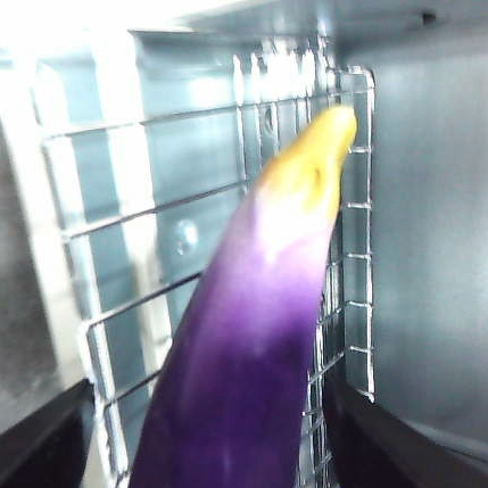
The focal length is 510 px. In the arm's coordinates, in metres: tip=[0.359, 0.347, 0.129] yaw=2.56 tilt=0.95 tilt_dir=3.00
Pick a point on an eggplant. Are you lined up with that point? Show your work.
Eggplant: pixel (213, 474)
Where the gripper would land if lowered straight down: (212, 394)
Error right in the image ≈ -0.021 m
Error up in the image ≈ -0.009 m
Image right, in the arm's axes = (cos(yaw), sin(yaw)) = (cos(2.56), sin(2.56)) = (-0.836, 0.549)
Image up, in the arm's axes = (-sin(yaw), cos(yaw)) = (-0.549, -0.836)
Move = error right × image right + error up × image up = -0.021 × (-0.836, 0.549) + (-0.009) × (-0.549, -0.836) = (0.022, -0.004) m
Goal = tip + move = (0.359, 0.347) + (0.022, -0.004) = (0.381, 0.343) m
Length of the move = √(0.022² + (-0.004)²) = 0.022 m
Lined up (within 0.02 m)? 0.022 ≥ 0.02, so no
